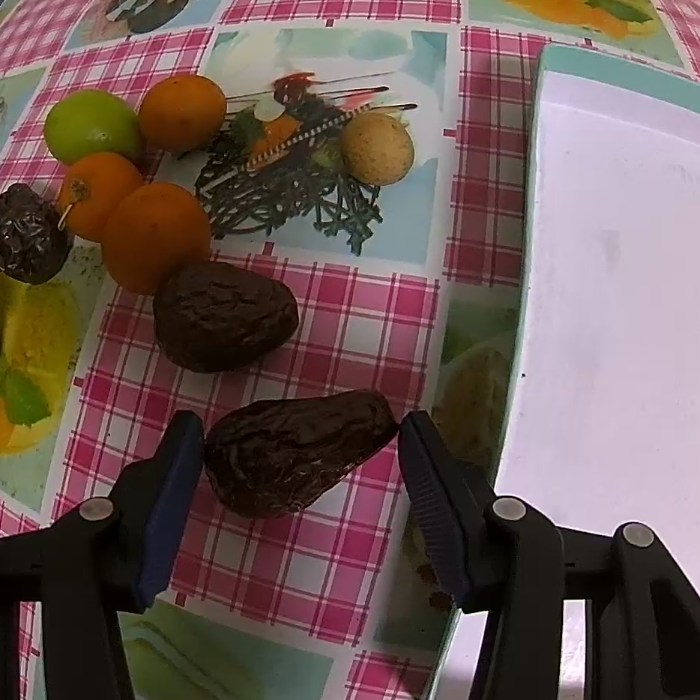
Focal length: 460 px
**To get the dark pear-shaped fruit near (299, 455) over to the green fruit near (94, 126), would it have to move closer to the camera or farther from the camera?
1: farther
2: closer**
1

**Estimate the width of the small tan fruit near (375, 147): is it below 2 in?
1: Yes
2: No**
1

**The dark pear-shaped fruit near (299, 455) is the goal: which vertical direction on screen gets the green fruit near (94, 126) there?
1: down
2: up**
1

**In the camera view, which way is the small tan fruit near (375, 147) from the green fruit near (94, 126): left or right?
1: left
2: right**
2

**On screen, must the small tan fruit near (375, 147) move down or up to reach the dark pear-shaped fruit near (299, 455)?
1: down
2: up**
1

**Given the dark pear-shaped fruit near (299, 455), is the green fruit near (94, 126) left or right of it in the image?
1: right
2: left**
2

